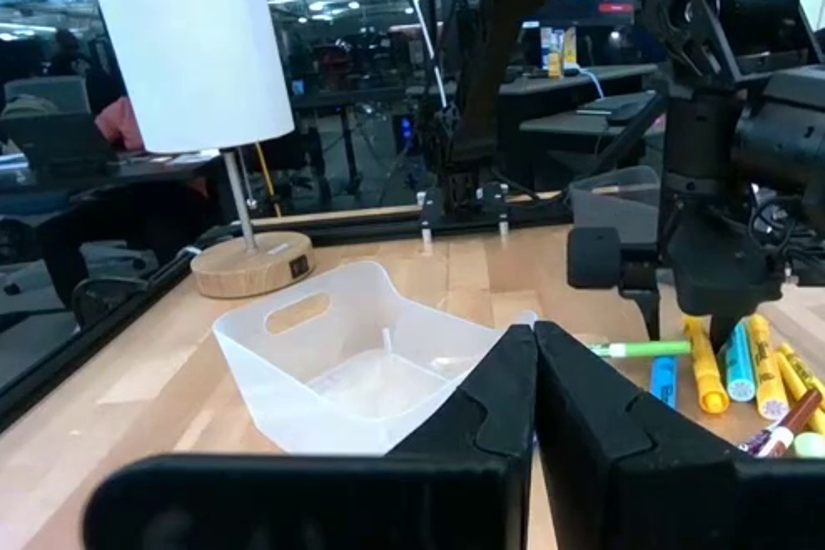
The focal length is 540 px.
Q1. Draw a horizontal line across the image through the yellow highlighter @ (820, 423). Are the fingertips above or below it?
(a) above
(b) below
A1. a

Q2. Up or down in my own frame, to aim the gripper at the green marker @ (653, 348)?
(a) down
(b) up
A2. a

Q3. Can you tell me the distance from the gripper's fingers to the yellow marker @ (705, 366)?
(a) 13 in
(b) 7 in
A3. a

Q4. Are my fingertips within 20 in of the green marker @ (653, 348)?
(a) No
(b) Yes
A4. b

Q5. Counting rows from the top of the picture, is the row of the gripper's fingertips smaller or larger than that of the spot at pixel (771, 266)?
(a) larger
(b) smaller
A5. a

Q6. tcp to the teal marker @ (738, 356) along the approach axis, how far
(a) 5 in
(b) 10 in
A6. b

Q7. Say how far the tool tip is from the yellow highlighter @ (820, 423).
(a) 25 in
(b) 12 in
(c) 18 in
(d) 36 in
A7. b

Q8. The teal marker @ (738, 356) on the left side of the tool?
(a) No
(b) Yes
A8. a

